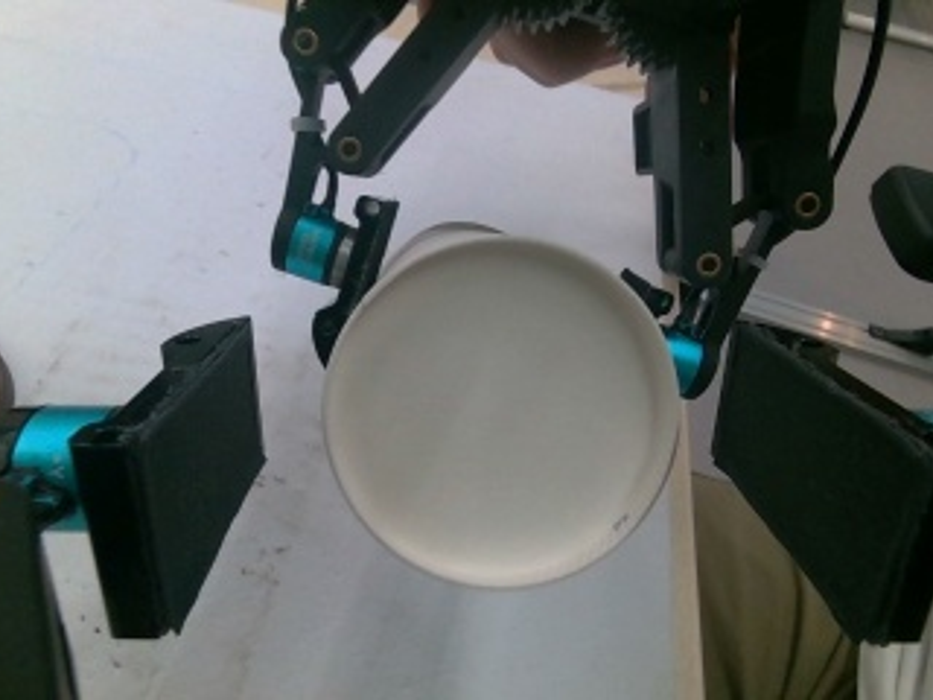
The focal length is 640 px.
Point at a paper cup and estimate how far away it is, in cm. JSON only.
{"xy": [502, 401], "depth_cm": 9.8}
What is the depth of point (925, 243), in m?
0.30
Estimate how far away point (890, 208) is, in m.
0.33
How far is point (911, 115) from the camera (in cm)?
178.9
